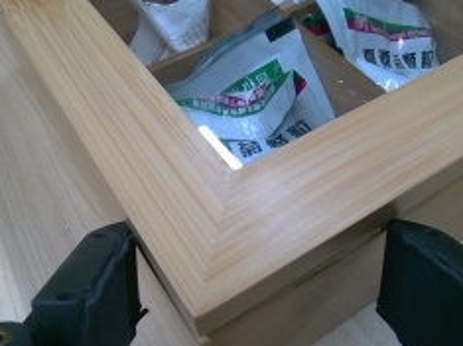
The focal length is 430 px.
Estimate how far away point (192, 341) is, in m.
0.162
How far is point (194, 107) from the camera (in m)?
0.127
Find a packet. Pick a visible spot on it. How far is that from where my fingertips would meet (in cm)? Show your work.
Where the fingertips would meet: pixel (257, 243), depth ~ 11.2 cm
Packet: pixel (174, 26), depth ~ 16.6 cm
Ahead = object depth - fingertip depth = 16.6 - 11.2 = 5.4 cm
Right of the fingertips ~ -2.8 cm
Down from the fingertips ~ -8.1 cm
Total distance = sqrt(ahead**2 + right**2 + down**2) = sqrt(5.4**2 + (-2.8)**2 + (-8.1)**2) = 10.1 cm
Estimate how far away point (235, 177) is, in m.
0.084
